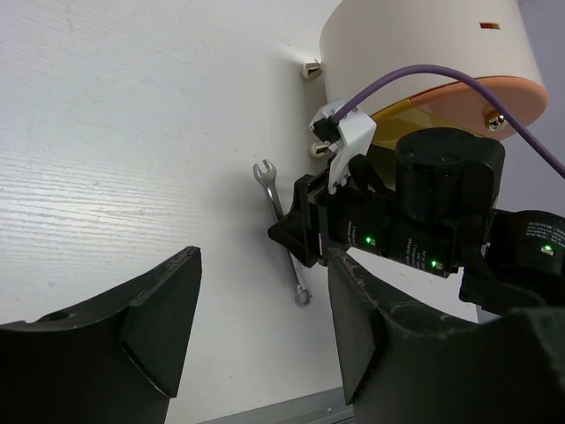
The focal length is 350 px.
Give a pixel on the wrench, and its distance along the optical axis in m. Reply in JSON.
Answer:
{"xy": [272, 189], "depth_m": 0.439}

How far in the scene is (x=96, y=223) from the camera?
0.314m

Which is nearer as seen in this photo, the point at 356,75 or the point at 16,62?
the point at 16,62

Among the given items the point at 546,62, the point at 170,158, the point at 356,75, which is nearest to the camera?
the point at 170,158

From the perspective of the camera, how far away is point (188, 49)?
0.411m

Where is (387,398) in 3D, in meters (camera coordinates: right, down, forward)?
(0.023, 0.038, 0.071)

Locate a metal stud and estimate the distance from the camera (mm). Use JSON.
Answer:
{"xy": [496, 120], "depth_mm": 374}

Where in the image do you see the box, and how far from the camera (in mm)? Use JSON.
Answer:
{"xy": [415, 53], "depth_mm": 344}

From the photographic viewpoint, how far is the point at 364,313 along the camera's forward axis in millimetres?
85

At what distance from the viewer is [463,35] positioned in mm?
332

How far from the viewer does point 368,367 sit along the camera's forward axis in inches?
3.19

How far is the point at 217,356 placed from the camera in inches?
13.89

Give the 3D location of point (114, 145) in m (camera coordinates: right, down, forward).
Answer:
(-0.158, -0.069, 0.338)

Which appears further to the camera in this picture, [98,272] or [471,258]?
[98,272]

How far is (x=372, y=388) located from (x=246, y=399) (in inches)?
12.81

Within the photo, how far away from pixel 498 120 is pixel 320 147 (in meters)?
0.211

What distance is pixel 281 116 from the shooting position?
478 millimetres

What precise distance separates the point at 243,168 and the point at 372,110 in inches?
6.38

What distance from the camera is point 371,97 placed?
0.373 metres

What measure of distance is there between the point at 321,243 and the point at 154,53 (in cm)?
27.9
